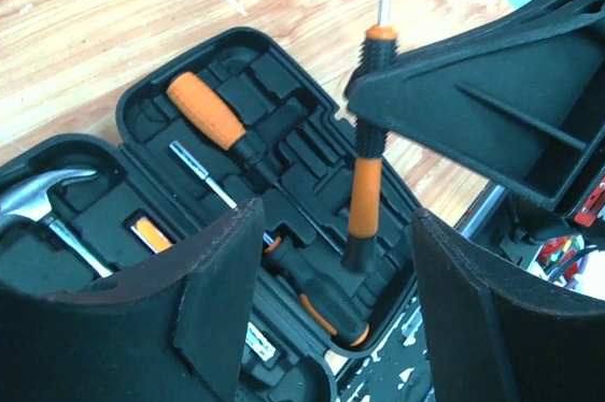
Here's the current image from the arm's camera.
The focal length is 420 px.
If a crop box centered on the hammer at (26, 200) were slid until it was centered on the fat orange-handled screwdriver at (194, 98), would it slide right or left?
Right
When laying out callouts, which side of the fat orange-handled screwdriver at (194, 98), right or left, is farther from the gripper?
Left
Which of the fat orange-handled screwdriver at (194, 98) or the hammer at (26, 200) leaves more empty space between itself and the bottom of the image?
The fat orange-handled screwdriver
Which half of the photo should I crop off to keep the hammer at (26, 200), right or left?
Right
